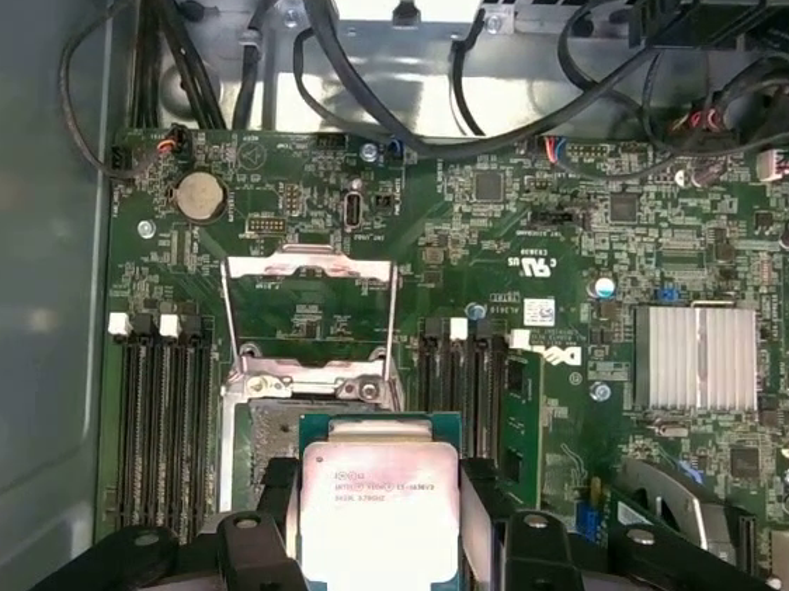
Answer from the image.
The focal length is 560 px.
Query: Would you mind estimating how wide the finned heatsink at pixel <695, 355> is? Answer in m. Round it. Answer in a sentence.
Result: The physical width of the finned heatsink at pixel <695, 355> comes out to 0.05 m.
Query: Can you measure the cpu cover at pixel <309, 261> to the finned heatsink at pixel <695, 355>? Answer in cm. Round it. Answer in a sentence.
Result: The actual distance between the cpu cover at pixel <309, 261> and the finned heatsink at pixel <695, 355> is close to 16 cm.
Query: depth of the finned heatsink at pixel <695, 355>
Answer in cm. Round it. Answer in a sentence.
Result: In camera coordinates, the finned heatsink at pixel <695, 355> has a depth of 22 cm.
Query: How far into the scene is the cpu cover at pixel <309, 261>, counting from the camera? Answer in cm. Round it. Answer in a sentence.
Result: The z-distance from the camera to the cpu cover at pixel <309, 261> is 24 cm.
